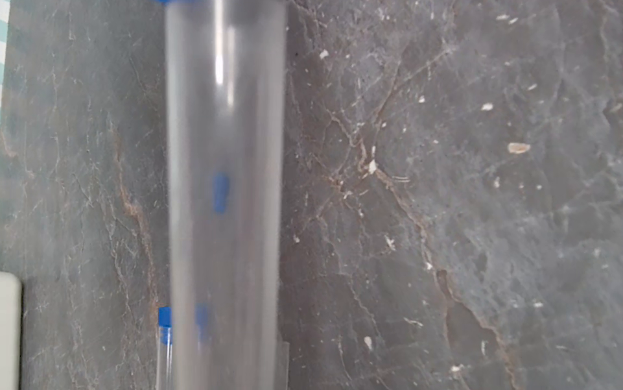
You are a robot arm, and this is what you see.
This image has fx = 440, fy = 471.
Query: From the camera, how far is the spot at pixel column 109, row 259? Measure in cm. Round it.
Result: 30
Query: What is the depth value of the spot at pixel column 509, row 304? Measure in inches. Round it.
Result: 7
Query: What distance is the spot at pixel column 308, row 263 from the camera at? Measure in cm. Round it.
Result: 21
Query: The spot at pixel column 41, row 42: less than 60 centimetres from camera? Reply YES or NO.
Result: YES
